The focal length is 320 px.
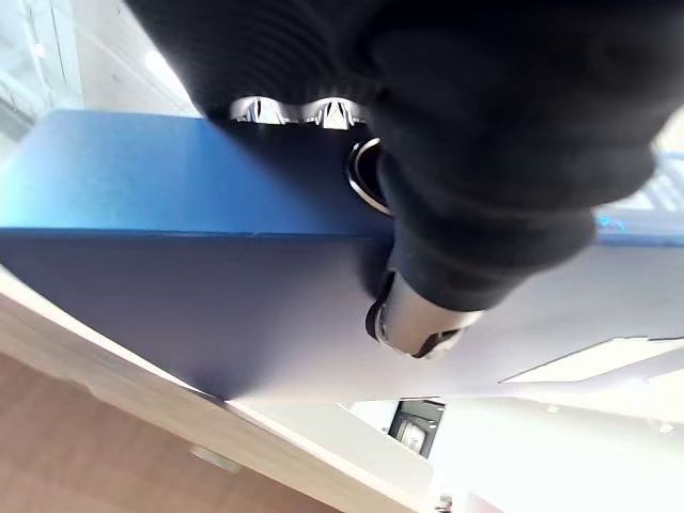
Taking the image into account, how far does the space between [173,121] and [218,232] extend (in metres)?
0.040

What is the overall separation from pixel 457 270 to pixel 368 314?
0.051 meters

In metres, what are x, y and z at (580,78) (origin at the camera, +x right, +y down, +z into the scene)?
(0.029, -0.024, 0.041)

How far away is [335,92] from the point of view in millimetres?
62

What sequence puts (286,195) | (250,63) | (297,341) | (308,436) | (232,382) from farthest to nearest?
(308,436) → (232,382) → (297,341) → (286,195) → (250,63)

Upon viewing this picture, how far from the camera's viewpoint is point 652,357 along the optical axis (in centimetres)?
19.0

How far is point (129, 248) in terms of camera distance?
0.077 meters

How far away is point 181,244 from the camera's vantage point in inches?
2.99

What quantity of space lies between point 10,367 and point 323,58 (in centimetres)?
30.0

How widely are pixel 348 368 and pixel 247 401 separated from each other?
2.46 inches

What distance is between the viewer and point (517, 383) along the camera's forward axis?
20.0 cm

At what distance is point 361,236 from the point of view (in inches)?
3.11

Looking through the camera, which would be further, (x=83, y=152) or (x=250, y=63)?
(x=83, y=152)

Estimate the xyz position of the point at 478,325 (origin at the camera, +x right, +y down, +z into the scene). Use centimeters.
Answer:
(5.2, 2.4, 13.2)

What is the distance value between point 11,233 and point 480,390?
0.737ft

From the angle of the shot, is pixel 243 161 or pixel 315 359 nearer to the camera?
pixel 243 161

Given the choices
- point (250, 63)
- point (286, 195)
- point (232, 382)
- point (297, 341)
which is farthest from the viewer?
point (232, 382)

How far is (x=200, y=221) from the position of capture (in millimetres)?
76

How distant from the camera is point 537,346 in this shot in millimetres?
157

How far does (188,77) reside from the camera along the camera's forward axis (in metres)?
0.070

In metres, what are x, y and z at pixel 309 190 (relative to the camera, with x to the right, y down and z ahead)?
(-0.011, -0.019, 0.084)

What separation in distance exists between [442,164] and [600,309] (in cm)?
12.5

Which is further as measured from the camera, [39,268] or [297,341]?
[297,341]
